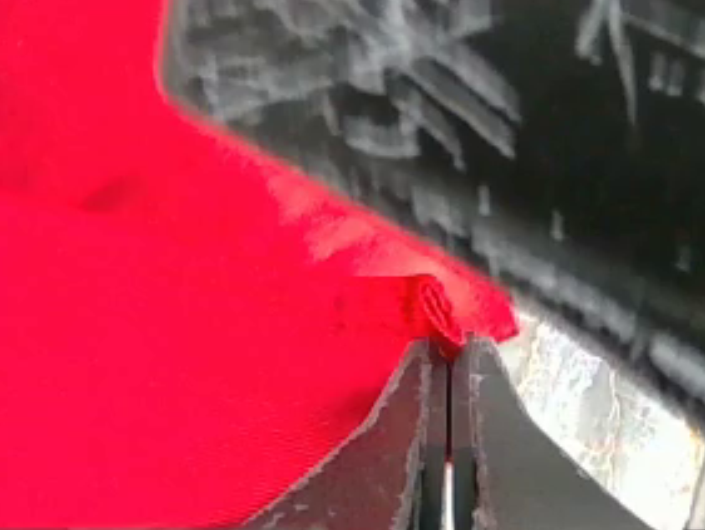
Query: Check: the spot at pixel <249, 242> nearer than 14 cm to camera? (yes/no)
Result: no
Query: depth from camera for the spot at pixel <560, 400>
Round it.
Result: 27 cm
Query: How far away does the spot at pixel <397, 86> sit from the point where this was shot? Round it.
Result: 5 cm
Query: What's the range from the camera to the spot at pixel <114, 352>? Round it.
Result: 18 cm
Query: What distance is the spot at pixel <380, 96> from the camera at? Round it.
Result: 5 cm
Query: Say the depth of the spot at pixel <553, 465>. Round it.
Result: 9 cm
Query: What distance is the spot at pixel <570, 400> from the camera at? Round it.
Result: 27 cm
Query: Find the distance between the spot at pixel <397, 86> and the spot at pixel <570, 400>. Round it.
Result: 24 cm
